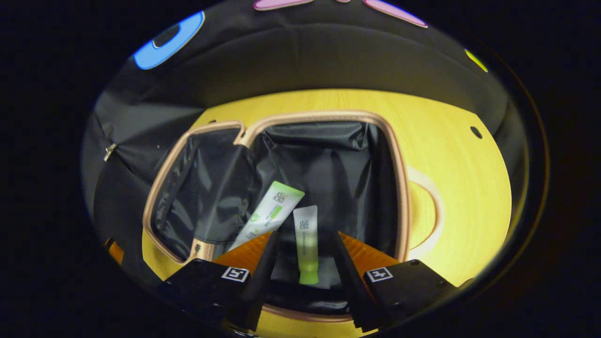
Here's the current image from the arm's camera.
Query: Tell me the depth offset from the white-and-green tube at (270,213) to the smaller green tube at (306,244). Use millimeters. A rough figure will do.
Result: -29 millimeters
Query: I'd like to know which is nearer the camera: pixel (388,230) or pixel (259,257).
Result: pixel (259,257)
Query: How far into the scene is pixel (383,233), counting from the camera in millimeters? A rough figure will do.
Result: 145 millimeters
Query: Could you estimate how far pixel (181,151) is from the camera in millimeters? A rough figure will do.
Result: 290 millimeters
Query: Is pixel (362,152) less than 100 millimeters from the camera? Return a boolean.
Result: false
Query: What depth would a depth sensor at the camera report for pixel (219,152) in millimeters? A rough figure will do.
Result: 244 millimeters
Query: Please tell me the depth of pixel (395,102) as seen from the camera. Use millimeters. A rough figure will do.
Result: 305 millimeters
